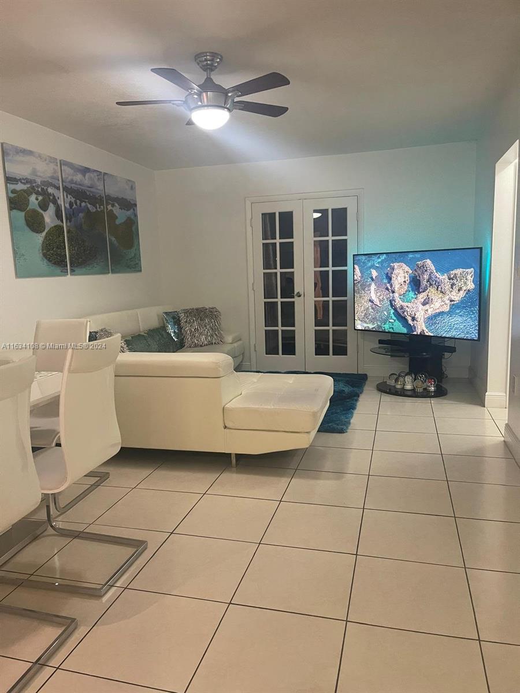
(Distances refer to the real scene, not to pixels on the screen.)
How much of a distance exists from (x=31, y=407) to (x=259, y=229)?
4311 mm

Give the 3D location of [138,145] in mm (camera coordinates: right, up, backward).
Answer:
(-1181, 1959, -4852)

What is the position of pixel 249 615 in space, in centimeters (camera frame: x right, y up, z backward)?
(-4, -99, -183)

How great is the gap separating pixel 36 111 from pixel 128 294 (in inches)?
83.0

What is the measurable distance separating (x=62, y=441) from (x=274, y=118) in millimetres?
3227

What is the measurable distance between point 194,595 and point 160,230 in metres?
5.02

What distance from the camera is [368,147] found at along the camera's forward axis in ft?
17.2

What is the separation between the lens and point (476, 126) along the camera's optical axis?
4555 millimetres

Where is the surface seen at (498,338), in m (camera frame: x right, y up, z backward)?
(2.05, 0.07, -4.27)

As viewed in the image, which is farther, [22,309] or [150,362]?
[22,309]

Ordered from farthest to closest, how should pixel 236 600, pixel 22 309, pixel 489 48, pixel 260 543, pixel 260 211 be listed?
pixel 260 211 > pixel 22 309 > pixel 489 48 > pixel 260 543 > pixel 236 600

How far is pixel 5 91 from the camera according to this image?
132 inches

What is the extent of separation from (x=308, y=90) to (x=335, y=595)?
320cm

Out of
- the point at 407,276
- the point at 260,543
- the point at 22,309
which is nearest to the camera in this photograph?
the point at 260,543

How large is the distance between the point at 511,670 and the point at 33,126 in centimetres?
453

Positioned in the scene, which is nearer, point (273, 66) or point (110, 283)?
point (273, 66)

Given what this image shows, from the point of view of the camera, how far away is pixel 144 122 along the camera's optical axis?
407 cm

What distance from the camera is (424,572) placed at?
204 centimetres

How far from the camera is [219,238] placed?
608cm

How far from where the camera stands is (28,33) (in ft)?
8.48

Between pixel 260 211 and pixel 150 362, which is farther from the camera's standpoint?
pixel 260 211

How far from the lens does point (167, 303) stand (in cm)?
636

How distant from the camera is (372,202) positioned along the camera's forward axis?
550 centimetres
